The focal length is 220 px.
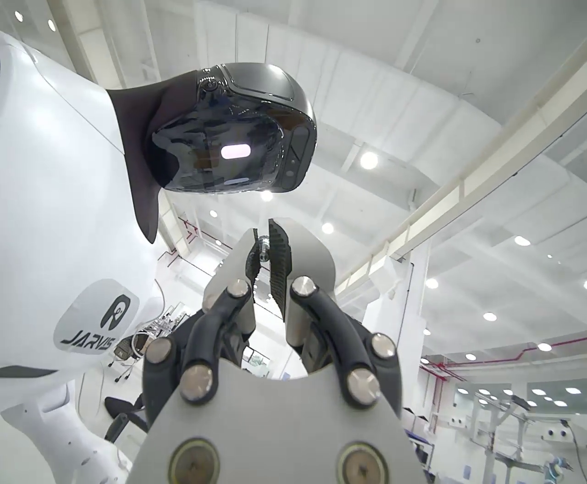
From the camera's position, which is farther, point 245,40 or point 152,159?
point 245,40

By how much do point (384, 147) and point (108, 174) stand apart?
3.94 m

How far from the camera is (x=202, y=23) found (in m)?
3.13

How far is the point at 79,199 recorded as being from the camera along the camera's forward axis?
15.5 cm

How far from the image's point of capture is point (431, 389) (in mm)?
6650

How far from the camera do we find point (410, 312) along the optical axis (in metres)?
4.11

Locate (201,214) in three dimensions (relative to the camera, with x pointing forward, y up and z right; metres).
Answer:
(7.416, 0.663, -2.708)

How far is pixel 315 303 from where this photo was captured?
0.08 metres

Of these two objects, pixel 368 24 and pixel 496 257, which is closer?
pixel 368 24

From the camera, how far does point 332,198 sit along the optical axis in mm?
4642

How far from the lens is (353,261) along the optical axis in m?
5.86

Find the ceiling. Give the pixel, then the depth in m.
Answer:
[459,59], 2.323 m

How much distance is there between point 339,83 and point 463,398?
881.6 cm

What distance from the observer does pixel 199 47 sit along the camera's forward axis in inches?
134.38

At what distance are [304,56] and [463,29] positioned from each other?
6.292 feet

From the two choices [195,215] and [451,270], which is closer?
[451,270]

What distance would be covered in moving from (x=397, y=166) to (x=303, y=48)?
2.38m

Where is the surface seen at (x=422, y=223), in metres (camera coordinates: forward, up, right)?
(3.623, 0.182, 2.393)
